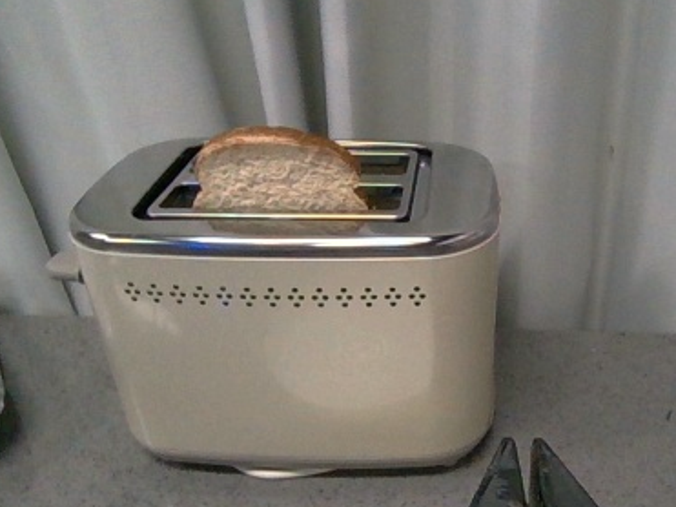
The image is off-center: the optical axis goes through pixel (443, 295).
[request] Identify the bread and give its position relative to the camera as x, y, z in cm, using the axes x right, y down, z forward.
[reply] (-10.4, -7.1, 40.5)
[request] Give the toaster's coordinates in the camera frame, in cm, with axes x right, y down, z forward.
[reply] (-9.5, 2.7, 42.2)
